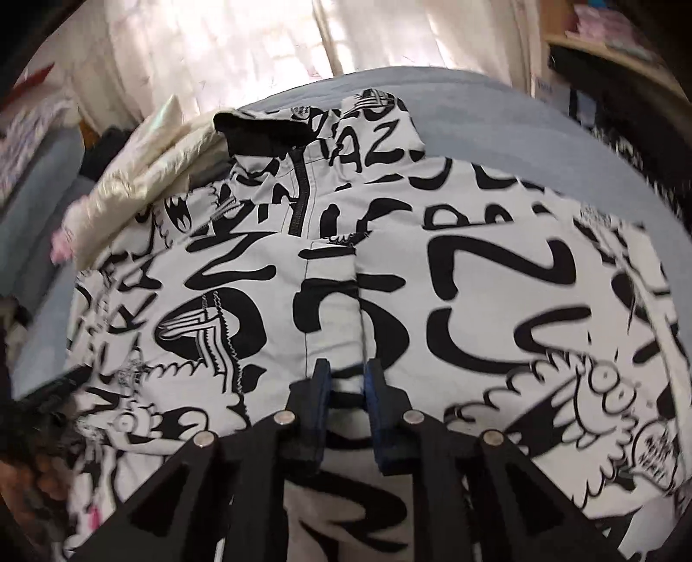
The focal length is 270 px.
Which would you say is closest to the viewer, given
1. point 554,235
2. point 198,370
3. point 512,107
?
point 198,370

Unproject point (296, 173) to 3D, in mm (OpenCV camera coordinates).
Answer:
(-62, -147, 288)

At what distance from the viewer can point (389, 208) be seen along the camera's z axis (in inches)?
9.08

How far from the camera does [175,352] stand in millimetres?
153

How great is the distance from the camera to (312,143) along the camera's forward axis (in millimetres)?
282

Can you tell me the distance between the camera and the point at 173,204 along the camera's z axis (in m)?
0.27

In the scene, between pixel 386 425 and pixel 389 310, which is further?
pixel 389 310

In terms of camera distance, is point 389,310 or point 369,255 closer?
point 389,310

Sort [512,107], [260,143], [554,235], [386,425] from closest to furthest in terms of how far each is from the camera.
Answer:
1. [386,425]
2. [554,235]
3. [260,143]
4. [512,107]

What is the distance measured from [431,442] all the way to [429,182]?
0.25m

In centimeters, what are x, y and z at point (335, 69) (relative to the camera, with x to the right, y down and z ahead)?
(-5.4, -99.1, 84.1)

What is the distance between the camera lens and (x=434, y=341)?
144 millimetres

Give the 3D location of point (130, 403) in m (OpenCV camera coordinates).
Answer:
(-0.156, 0.076, 0.132)

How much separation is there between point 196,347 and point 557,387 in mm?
221

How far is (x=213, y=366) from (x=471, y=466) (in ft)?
0.46

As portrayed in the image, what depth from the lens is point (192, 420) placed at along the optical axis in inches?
4.56

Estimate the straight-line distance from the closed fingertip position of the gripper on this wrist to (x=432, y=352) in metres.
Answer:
0.05

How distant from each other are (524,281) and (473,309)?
0.05m

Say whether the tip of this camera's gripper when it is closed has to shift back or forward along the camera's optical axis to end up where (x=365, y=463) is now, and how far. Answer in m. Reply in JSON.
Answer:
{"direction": "back", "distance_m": 0.029}

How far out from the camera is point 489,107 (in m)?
0.39

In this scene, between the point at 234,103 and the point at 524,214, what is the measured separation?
1.31 meters

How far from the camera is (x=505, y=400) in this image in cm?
11.5

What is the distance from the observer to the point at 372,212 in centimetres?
23.3

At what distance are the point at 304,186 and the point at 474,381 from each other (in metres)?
0.26

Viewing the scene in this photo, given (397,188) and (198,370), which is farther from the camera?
(397,188)

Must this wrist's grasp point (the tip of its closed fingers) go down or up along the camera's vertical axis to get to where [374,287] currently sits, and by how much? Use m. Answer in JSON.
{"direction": "up", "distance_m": 0.043}

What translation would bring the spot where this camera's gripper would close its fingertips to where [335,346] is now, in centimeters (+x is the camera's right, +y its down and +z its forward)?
(-0.8, -1.1, 0.7)
